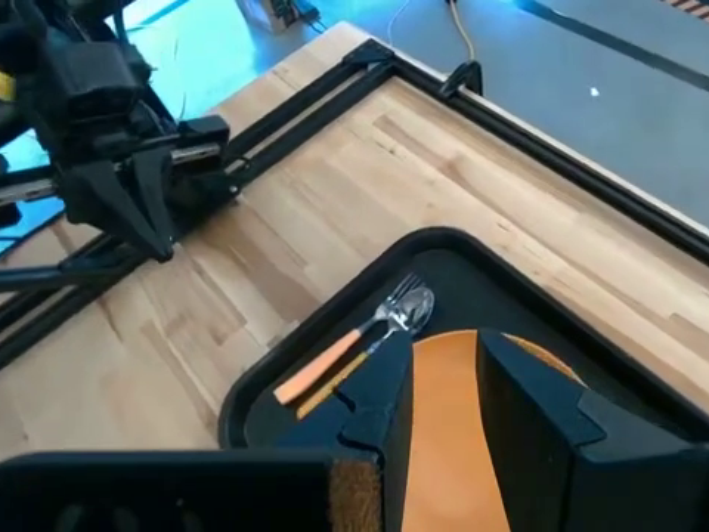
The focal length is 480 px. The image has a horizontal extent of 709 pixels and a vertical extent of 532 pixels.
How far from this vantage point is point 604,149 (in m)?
1.616

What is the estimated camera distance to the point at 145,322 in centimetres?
62.3

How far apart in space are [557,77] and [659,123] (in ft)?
1.429

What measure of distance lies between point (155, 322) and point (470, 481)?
0.418m

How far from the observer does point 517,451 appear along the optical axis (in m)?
0.076

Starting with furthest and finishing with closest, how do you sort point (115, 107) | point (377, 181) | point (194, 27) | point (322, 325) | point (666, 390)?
point (194, 27), point (377, 181), point (322, 325), point (666, 390), point (115, 107)

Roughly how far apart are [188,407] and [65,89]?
36.1 cm

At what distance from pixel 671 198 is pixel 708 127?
0.356m

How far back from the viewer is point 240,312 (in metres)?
0.598

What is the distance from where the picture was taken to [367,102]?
2.418ft

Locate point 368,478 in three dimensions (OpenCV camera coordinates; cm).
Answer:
(0.1, 2.1, 4.6)

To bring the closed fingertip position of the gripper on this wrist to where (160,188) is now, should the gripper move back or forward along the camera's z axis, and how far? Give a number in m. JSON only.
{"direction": "forward", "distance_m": 0.255}

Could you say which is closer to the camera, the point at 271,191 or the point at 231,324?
the point at 231,324

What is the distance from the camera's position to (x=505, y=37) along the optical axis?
80.01 inches

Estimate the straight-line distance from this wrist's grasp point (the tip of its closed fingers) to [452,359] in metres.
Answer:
0.402

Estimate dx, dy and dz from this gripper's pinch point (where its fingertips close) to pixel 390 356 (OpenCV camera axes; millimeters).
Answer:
(-15, -2, -20)

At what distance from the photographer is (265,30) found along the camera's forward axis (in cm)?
235.6

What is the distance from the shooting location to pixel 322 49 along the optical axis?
81.7 cm

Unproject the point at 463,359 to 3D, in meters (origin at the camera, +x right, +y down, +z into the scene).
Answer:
(0.114, 0.098, 0.492)

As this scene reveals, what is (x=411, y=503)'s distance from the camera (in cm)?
44.1

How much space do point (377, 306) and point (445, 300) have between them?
7.9cm

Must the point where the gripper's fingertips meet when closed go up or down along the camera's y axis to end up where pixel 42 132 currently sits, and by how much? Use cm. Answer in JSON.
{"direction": "up", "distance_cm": 10.7}

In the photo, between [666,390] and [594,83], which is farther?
[594,83]

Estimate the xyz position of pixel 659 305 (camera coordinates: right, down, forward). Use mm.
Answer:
(326, 42, 479)

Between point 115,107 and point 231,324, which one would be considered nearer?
point 115,107

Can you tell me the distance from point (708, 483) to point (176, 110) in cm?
239.3

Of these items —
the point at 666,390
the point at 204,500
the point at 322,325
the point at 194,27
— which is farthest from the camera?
the point at 194,27
